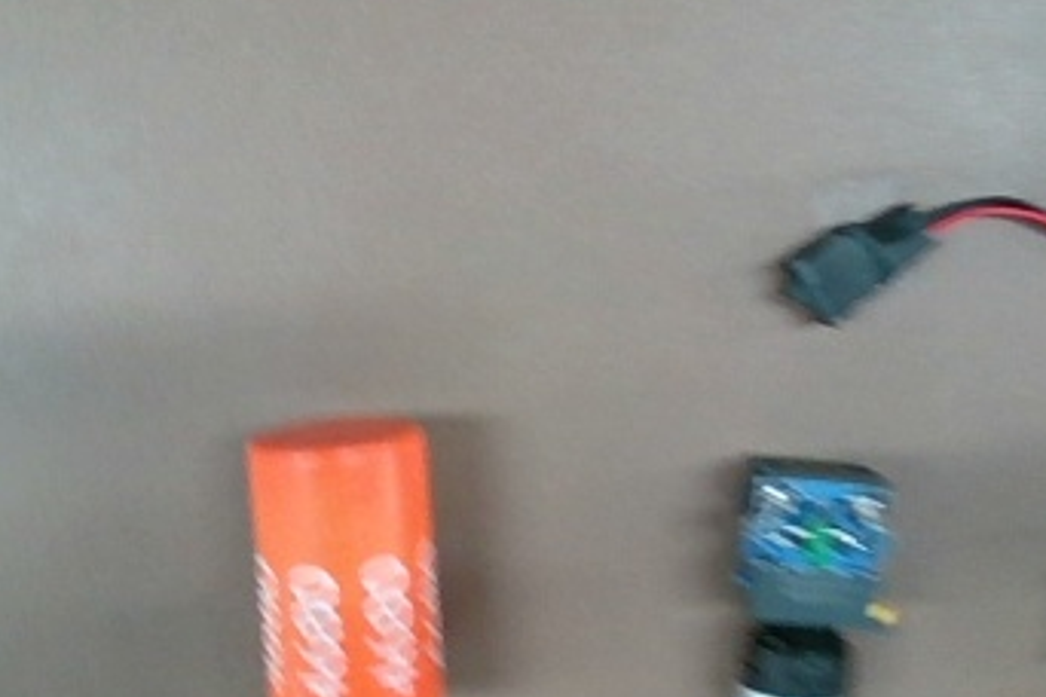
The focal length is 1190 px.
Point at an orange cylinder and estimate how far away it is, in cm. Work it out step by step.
Location: (341, 490)
Edges: (257, 597), (434, 583)
Size in the image = √((434 − 257)² + (597 − 583)²) = 178 px
Actual size ≈ 4.5 cm
Depth = focal length × actual size ÷ size in the image = 1190 × 4.5 ÷ 178 = 30.1 cm
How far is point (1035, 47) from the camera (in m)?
0.307
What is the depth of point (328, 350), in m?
0.331
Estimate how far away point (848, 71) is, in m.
0.311
